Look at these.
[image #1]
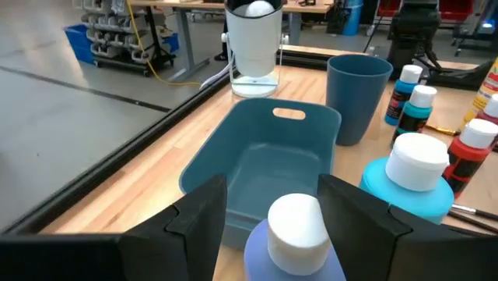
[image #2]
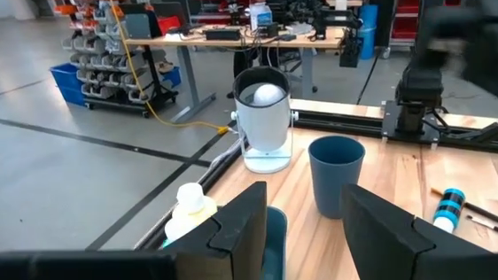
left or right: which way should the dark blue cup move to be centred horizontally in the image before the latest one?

left

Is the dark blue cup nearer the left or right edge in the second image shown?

right

